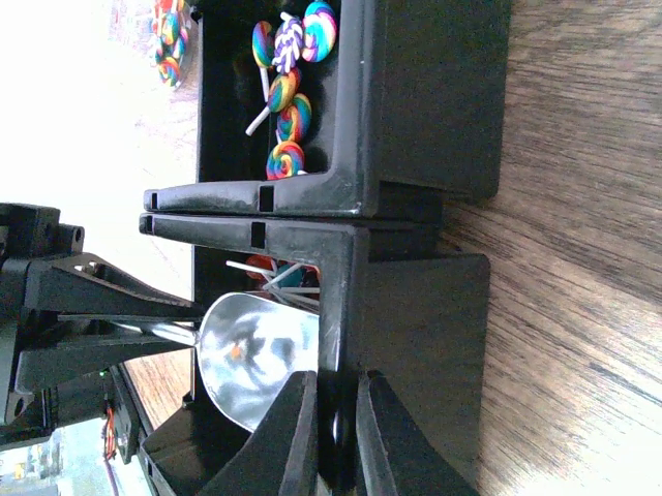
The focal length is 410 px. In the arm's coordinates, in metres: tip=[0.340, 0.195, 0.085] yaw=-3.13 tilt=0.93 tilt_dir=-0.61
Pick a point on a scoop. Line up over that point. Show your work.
Scoop: at (260, 361)
Spot straight below the gripper: (416, 370)
Offset right in the picture ≈ -0.082 m
Offset up in the picture ≈ -0.012 m (as if seen from straight overhead; perspective puts the point's pixel above the landing spot)
Picture right, in the arm's axes = (cos(yaw), sin(yaw)) = (cos(-3.13), sin(-3.13)) = (-1.000, -0.012)
Picture up, in the arm's axes = (-sin(yaw), cos(yaw)) = (0.012, -1.000)
Move = offset right × picture right + offset up × picture up = -0.082 × (-1.000, -0.012) + (-0.012) × (0.012, -1.000) = (0.082, 0.013) m
Goal = tip + move = (0.340, 0.195) + (0.082, 0.013) = (0.422, 0.208) m
Length of the move = √(0.082² + 0.013²) = 0.083 m
Lined up before moving (within 0.02 m)? 0.083 ≥ 0.02, so no
